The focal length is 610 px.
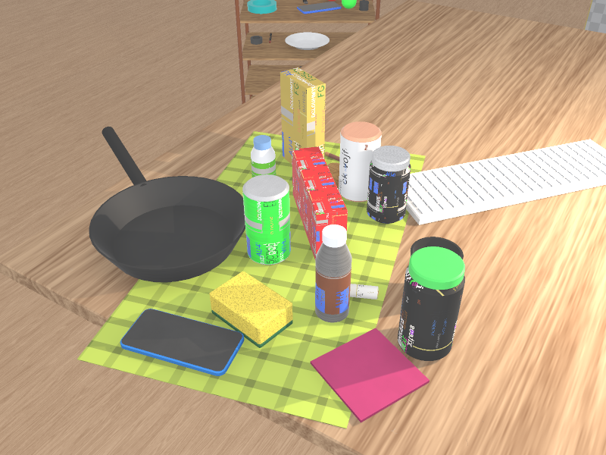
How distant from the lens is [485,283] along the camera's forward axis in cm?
88.3

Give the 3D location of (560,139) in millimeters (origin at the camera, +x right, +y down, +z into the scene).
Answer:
(509, -173, 1218)

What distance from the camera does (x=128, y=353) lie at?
77.9 centimetres

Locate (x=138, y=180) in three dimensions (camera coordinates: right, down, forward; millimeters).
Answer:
(-273, -77, 1020)

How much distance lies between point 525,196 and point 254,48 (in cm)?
160.6

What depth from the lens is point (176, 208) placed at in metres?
1.026

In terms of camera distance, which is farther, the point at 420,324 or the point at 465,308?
the point at 465,308

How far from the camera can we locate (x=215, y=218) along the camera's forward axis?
1.005 metres

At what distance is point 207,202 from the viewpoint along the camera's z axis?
1.026 metres

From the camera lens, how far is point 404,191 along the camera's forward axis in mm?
962

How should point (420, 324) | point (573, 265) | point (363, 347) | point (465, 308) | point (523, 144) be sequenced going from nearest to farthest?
point (420, 324) → point (363, 347) → point (465, 308) → point (573, 265) → point (523, 144)

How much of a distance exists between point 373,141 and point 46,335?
124.4 cm

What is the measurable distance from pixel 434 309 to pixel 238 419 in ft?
3.173

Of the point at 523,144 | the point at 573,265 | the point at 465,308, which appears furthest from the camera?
the point at 523,144

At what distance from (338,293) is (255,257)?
171mm

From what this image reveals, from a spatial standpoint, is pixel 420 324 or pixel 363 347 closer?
pixel 420 324

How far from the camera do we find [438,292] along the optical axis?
2.280 ft

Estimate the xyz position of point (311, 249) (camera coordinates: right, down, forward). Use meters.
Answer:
(0.013, 0.033, 0.941)

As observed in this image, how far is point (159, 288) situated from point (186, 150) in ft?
1.297

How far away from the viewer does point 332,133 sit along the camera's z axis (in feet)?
4.086

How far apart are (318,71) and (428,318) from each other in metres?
0.923

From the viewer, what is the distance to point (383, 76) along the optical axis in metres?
1.472

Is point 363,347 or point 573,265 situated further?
point 573,265
